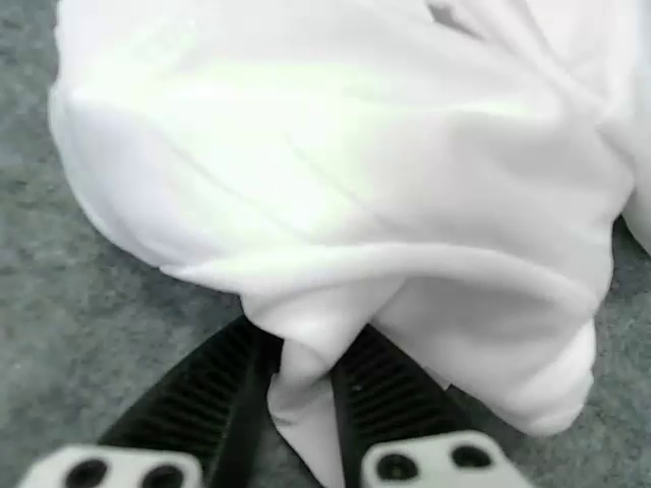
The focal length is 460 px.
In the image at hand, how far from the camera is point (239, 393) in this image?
0.095 m

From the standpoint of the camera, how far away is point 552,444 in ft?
0.422

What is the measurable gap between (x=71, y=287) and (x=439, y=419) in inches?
3.55

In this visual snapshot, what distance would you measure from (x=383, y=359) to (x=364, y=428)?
0.020m

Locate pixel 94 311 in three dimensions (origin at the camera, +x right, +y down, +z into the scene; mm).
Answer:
(-54, 18, 114)

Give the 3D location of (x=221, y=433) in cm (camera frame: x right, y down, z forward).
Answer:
(-1.7, 3.6, 8.5)

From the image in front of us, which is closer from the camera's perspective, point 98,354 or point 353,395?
point 353,395

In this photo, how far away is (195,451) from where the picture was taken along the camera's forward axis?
0.081 m

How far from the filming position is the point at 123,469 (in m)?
0.072

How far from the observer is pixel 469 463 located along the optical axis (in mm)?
76

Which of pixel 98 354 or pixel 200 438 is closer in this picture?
pixel 200 438

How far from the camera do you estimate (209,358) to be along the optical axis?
10.1 centimetres

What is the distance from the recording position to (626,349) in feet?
0.448

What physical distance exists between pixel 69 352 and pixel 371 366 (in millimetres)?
72

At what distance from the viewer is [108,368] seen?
11.3 centimetres

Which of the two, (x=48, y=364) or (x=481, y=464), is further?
(x=48, y=364)

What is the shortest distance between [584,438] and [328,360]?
85mm
